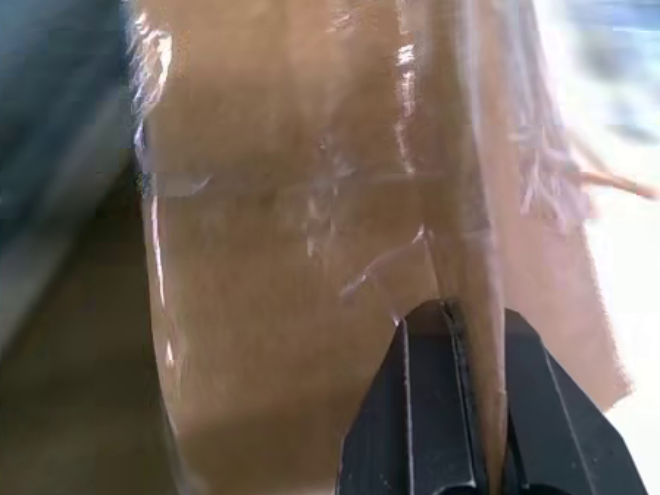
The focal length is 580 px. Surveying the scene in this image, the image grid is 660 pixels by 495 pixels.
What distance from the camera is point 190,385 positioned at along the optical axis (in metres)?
0.106

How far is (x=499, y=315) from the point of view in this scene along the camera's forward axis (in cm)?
7.5

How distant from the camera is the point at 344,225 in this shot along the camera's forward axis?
0.113 meters

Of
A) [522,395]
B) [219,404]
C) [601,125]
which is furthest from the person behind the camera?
[601,125]

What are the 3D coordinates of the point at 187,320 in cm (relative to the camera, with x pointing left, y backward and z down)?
(2.6, -11.0, 1.4)

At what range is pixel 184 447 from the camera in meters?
0.105

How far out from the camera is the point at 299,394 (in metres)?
0.104

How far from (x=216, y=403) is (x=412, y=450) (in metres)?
0.051

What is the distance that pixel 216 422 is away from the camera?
10.3cm

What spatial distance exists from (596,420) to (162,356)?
0.078 metres

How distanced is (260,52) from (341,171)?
3.1 centimetres

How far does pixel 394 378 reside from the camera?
71mm

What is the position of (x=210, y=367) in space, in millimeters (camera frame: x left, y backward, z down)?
(21, -106, 22)

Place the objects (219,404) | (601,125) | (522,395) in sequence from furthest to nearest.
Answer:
1. (601,125)
2. (219,404)
3. (522,395)

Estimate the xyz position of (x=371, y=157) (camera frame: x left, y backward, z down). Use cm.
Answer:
(-0.8, -11.6, -1.8)

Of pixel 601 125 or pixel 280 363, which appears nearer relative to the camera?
pixel 280 363

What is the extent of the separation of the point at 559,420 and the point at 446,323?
0.020 metres

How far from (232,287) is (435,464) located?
60 millimetres

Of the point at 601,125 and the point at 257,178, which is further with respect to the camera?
the point at 601,125

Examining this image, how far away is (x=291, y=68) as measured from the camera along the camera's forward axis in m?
0.122

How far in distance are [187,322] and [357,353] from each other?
32mm

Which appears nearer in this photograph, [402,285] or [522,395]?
[522,395]

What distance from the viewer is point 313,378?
0.105 meters
